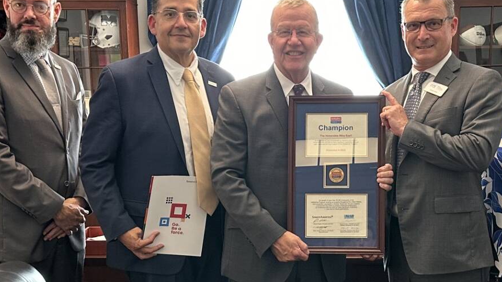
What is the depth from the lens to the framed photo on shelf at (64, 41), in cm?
414.8
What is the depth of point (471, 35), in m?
4.145
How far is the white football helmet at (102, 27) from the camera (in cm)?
412.5
